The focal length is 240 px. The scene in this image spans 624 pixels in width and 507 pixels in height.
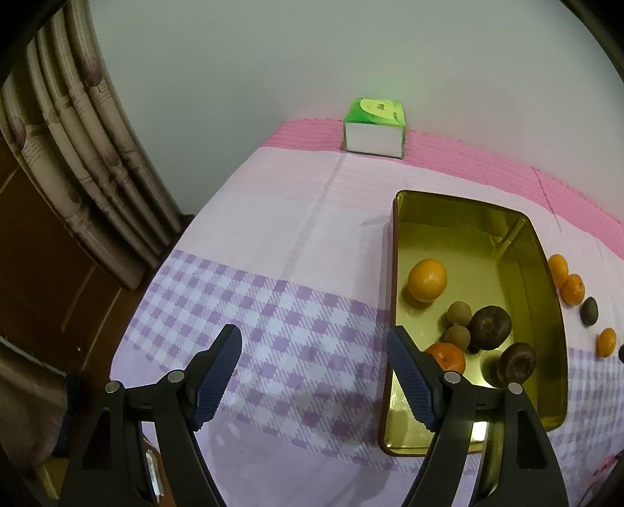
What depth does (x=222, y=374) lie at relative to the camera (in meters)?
0.08

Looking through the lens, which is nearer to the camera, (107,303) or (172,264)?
(172,264)

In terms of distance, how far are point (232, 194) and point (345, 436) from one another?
0.32 metres

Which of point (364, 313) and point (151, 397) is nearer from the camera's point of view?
point (151, 397)

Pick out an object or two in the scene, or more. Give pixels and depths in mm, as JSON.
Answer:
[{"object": "tin", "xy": [394, 250], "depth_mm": 184}]

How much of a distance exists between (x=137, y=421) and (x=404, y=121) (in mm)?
419

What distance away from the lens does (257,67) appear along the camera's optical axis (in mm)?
367

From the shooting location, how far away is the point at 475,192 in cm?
27.9

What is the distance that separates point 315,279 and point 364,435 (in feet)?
0.48

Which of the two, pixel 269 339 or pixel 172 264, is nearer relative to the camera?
pixel 269 339

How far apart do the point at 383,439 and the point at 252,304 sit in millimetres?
162

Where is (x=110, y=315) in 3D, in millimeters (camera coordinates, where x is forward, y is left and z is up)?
(824, 965, -246)

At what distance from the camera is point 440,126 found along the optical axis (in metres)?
0.36

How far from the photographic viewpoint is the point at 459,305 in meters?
0.17

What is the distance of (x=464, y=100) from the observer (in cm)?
29.3

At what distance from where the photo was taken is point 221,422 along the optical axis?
16.0 centimetres

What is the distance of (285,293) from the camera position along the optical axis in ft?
0.73

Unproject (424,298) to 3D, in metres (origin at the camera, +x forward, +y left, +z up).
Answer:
(0.188, -0.096, -0.030)
